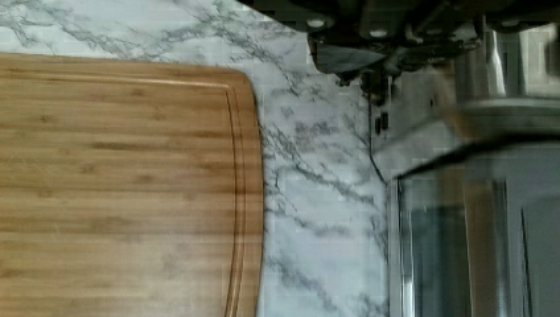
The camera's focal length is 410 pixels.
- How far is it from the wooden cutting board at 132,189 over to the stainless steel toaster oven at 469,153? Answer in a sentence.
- As the crow flies, the wooden cutting board at 132,189 to the stainless steel toaster oven at 469,153 is 27.5 cm.
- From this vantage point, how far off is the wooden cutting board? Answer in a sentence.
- The distance between the lens and the wooden cutting board is 36.2 cm.
